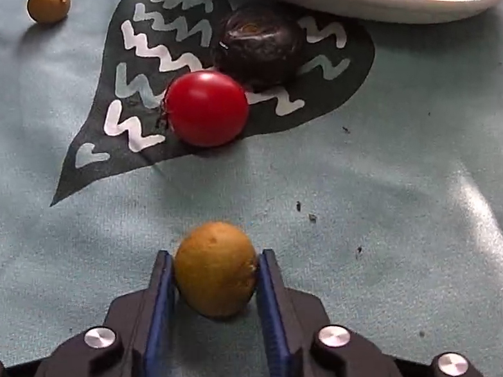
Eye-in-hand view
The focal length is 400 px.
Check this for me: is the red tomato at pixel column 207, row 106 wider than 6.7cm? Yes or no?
no
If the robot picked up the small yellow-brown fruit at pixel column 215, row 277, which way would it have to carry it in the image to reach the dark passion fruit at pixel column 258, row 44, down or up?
up
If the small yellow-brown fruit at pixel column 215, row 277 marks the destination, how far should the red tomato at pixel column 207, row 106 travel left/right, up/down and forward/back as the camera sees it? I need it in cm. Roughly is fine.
right 0cm, down 5cm and back 3cm
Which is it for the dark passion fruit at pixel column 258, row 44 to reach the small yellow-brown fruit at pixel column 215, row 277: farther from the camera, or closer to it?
closer
